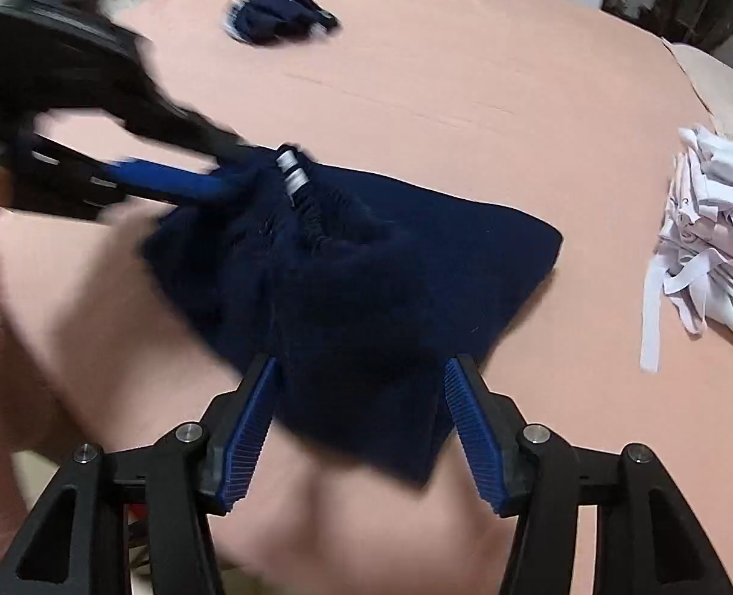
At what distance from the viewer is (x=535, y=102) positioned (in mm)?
391

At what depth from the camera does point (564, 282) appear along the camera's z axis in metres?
0.258

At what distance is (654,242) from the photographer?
0.275 metres

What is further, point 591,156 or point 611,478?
point 591,156

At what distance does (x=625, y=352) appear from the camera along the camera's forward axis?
0.224m

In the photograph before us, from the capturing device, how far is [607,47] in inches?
21.17

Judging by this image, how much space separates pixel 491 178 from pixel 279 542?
33.1cm

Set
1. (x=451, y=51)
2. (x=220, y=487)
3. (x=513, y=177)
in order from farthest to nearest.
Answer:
(x=451, y=51) → (x=513, y=177) → (x=220, y=487)

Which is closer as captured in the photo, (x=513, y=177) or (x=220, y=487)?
(x=220, y=487)

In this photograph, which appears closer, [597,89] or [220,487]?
[220,487]

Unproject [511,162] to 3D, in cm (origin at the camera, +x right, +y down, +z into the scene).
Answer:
(14.4, -13.2, 33.0)

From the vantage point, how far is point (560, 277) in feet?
0.852

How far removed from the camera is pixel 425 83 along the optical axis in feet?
1.342

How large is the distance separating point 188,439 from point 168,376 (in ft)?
0.579

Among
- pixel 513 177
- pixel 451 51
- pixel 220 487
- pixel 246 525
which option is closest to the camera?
pixel 220 487

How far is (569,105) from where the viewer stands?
15.43 inches

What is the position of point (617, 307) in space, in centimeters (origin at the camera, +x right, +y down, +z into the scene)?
(19.6, 1.1, 24.3)

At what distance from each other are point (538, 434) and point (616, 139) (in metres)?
0.449

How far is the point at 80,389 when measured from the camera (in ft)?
0.713

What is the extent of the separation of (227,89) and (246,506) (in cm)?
47.4

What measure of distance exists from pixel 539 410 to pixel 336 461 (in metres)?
0.129

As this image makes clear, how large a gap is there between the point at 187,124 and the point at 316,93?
26.3 cm

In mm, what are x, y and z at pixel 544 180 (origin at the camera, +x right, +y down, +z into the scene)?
(174, -111, 317)
